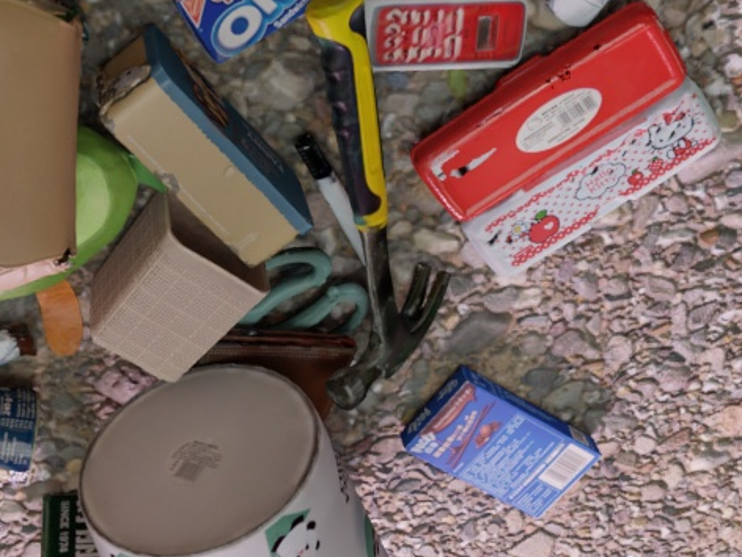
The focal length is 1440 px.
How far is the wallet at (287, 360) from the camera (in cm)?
113.3
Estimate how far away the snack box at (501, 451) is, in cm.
122.2
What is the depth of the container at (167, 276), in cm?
105.6
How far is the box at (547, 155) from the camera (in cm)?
106.1
